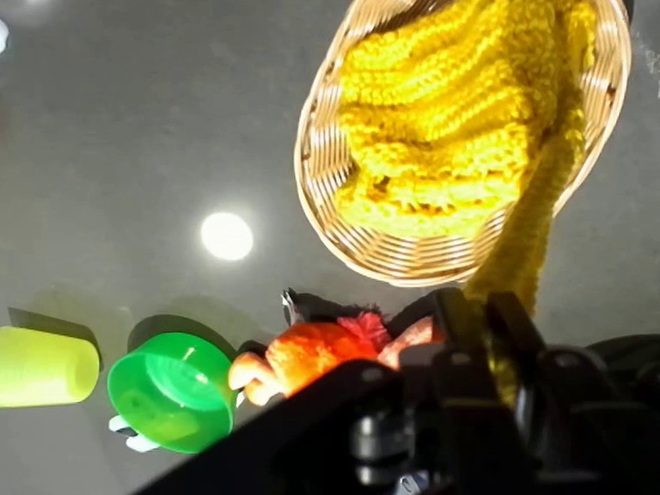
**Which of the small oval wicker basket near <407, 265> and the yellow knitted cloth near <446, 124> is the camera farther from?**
Probably the small oval wicker basket.

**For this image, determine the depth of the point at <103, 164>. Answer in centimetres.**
50.8 centimetres or so.

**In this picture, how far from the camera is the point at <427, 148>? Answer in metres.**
The point at <427, 148> sits about 0.320 metres away.

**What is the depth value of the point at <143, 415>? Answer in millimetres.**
Depth: 605 millimetres.

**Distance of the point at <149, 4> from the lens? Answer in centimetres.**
43.1 centimetres from the camera.

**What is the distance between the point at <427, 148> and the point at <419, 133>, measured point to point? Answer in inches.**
It's about 0.4 inches.

